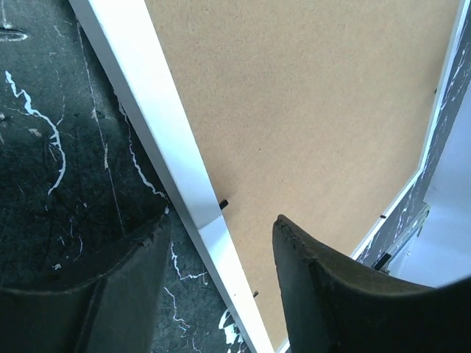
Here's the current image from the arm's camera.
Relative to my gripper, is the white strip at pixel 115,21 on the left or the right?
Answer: Confirmed: left.
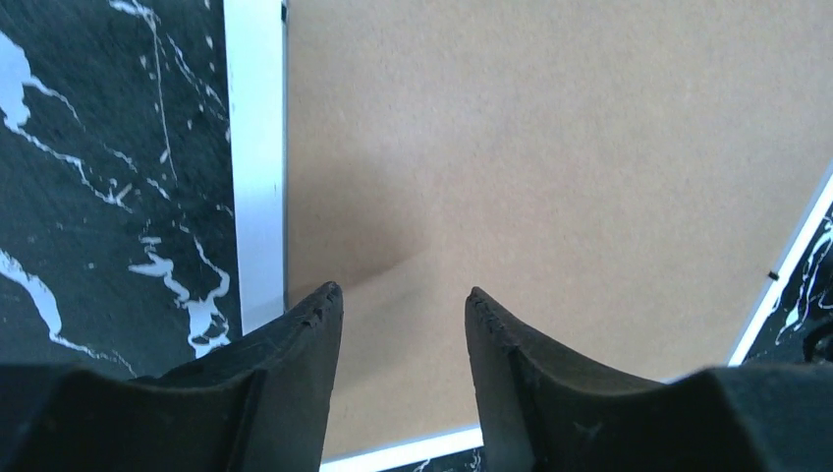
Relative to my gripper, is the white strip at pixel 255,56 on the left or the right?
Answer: Confirmed: left.
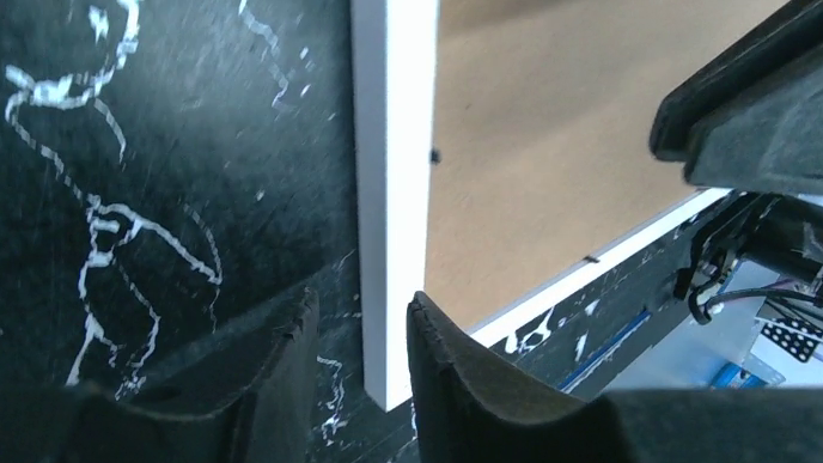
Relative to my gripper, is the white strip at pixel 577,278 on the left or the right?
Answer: Confirmed: right.
